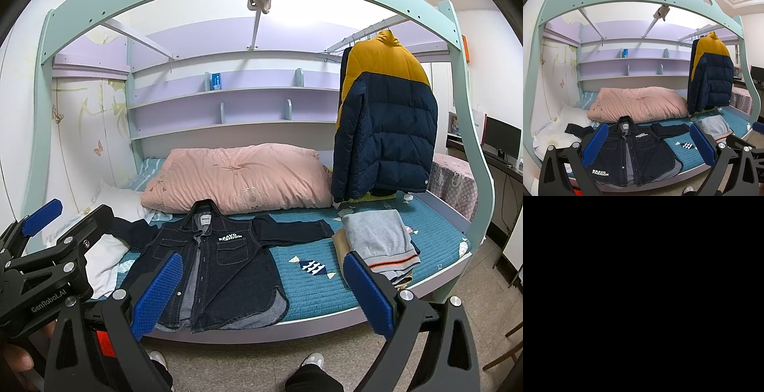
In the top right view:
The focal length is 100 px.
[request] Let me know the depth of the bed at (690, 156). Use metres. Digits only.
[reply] 0.521
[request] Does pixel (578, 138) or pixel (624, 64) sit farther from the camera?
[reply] pixel (624, 64)
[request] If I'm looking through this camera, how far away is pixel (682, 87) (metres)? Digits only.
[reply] 1.569
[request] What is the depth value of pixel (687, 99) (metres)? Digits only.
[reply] 0.993
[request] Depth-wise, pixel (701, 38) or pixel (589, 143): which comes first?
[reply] pixel (589, 143)
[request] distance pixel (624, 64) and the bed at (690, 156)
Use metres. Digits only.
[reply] 1.307
